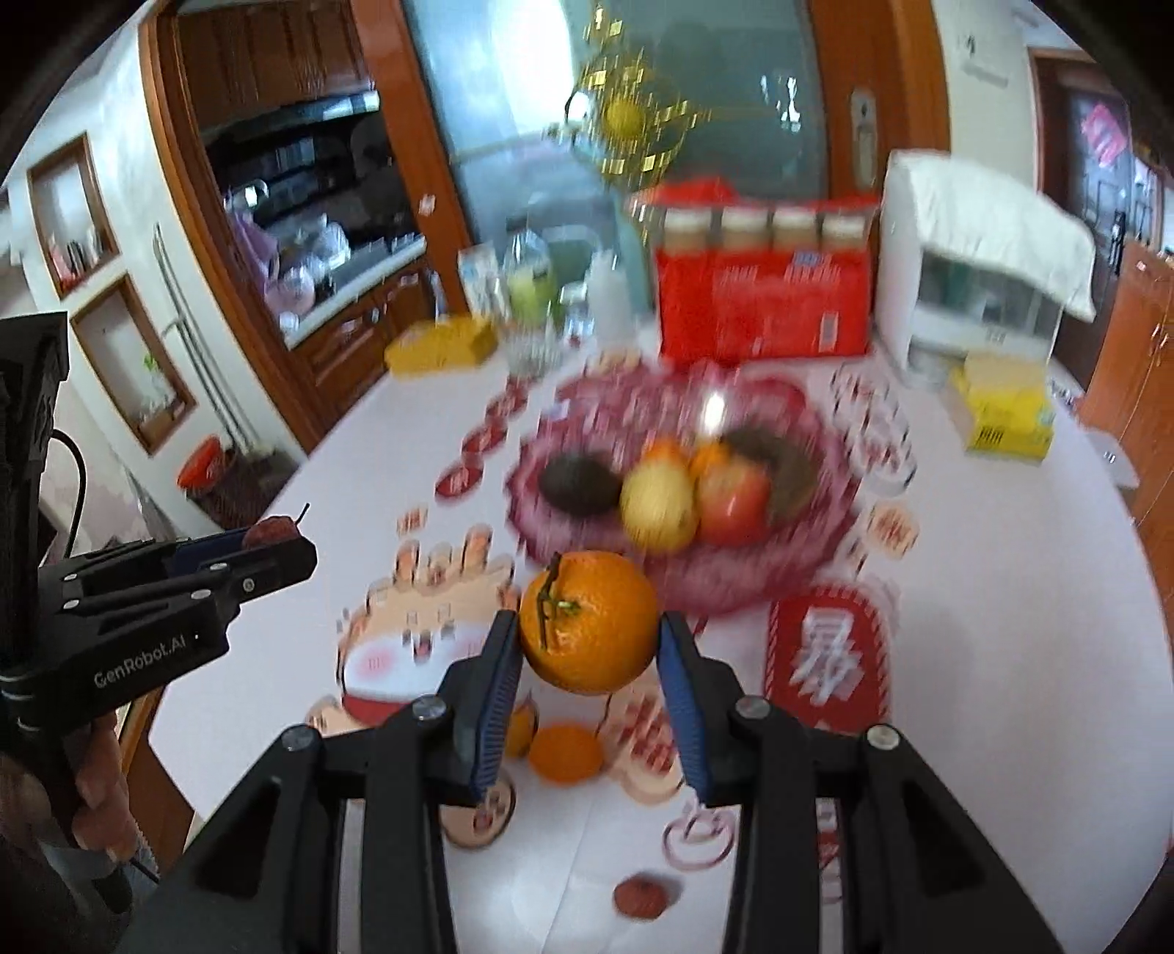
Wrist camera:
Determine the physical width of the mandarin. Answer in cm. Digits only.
3.5
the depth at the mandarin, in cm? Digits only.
10.3
